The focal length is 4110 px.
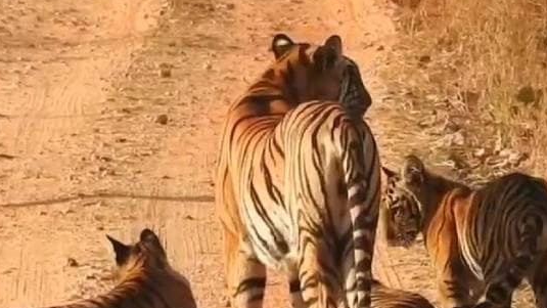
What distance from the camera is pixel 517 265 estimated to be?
52.3 feet

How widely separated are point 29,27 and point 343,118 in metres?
19.4

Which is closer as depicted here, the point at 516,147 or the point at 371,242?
the point at 371,242

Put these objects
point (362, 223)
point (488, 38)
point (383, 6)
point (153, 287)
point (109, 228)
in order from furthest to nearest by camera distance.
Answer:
point (383, 6) → point (488, 38) → point (109, 228) → point (153, 287) → point (362, 223)

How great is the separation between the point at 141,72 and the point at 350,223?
51.2 ft

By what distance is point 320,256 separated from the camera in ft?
49.5

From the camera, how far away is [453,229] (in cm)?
1700

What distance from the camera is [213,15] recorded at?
34.8 m

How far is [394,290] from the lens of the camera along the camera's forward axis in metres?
18.3

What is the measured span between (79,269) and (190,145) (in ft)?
17.7

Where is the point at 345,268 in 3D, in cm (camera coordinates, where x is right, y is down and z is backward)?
(26, 42, -1515)

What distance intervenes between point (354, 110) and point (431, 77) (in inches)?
455

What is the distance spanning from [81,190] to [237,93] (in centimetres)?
545

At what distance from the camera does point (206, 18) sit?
3448 centimetres

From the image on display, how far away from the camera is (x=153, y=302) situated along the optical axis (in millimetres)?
18415

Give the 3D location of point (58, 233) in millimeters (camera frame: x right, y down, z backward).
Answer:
(-1167, 433, -22337)

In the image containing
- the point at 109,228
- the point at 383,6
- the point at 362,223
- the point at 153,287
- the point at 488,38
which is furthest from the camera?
the point at 383,6

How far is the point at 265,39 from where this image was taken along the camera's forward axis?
109 feet

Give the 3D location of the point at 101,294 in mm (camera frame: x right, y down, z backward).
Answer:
(-826, 674, -19774)

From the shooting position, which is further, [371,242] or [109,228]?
[109,228]

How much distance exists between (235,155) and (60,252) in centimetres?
505

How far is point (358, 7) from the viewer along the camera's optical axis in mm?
34044

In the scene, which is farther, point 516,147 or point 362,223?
point 516,147
